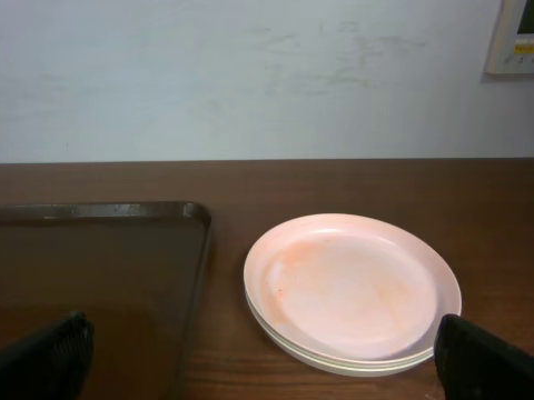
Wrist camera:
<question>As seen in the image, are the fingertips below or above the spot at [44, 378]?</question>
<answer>above</answer>
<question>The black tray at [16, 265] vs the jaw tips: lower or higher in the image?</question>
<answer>higher</answer>
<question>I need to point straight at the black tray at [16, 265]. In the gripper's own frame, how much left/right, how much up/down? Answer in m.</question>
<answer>left by 0.280 metres, down by 0.165 metres</answer>
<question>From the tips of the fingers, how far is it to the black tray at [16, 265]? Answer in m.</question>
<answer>approx 0.418 metres</answer>
